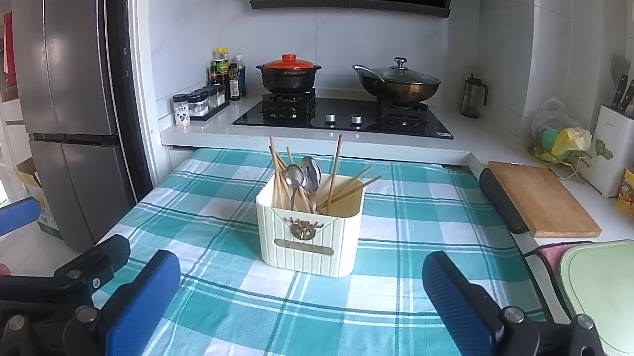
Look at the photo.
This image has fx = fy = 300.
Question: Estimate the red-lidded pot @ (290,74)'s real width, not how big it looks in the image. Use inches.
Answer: 8 inches.

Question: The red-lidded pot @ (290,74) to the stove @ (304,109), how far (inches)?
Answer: 6 inches.

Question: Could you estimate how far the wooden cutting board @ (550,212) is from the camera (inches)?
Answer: 18 inches.

